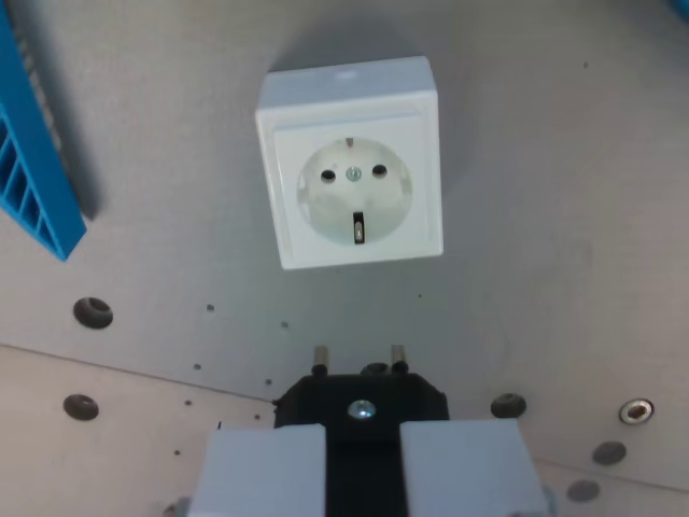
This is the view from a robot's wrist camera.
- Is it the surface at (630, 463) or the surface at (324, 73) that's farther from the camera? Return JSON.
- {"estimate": "surface at (630, 463)"}
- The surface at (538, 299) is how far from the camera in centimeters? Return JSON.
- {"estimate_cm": 30.7}
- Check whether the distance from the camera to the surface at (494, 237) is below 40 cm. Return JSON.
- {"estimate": true}
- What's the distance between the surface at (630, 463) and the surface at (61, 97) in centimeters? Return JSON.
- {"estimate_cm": 33.4}
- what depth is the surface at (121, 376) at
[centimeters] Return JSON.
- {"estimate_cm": 32.9}
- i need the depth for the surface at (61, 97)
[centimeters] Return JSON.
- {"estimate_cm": 26.1}
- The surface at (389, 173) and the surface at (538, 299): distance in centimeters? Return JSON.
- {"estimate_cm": 11.2}
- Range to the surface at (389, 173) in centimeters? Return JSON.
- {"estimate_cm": 24.0}
